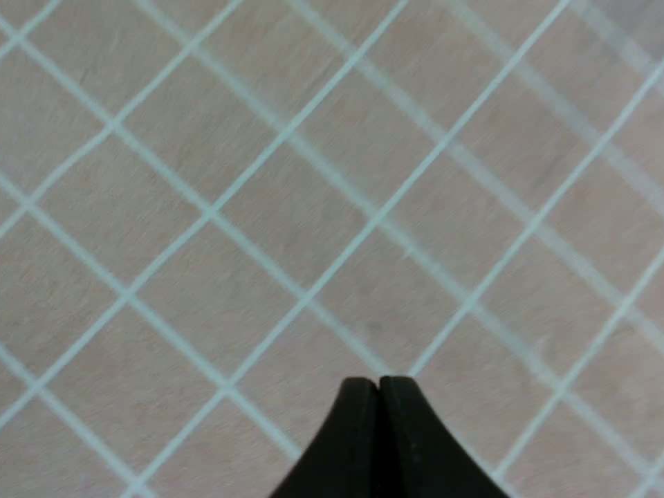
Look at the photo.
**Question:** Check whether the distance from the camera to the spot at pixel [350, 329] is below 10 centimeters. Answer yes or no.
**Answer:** no

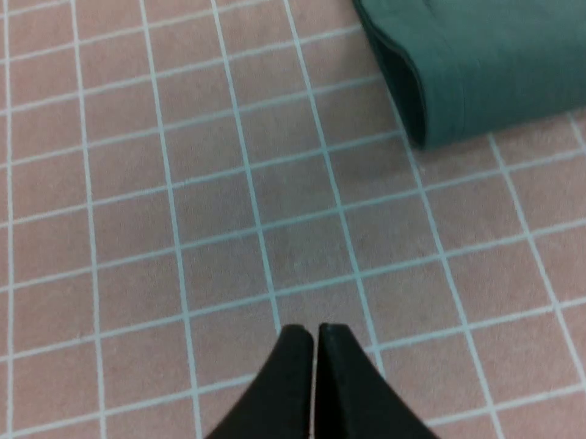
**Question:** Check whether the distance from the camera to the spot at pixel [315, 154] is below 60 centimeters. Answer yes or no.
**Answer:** yes

